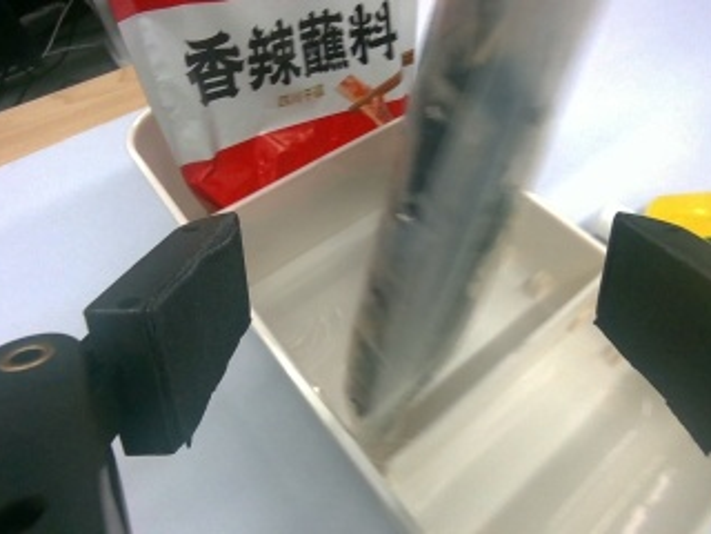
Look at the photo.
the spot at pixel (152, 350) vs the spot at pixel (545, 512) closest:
spot at pixel (152, 350)
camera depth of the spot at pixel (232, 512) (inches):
7.8
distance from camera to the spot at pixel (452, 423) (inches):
8.0
